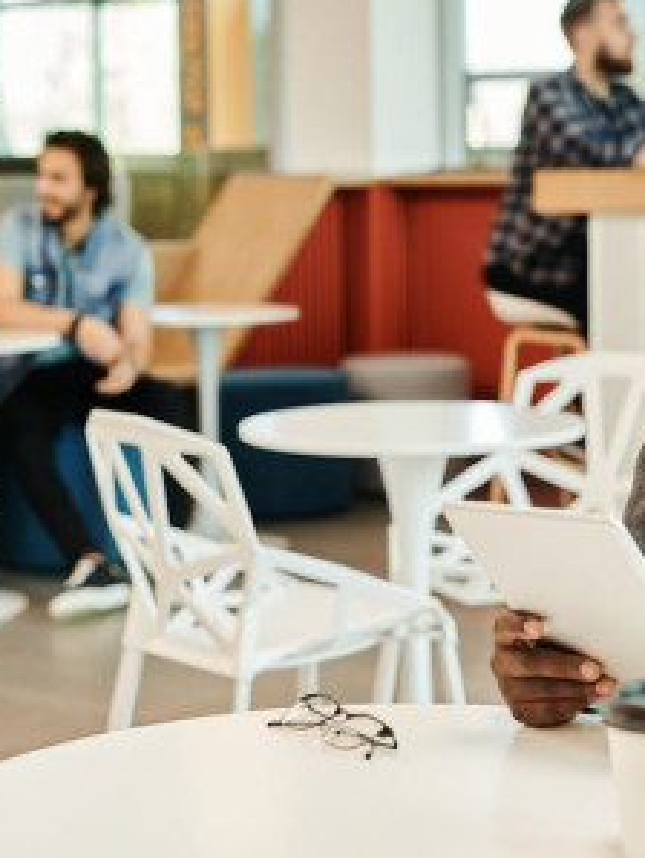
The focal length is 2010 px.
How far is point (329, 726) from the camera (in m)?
1.812
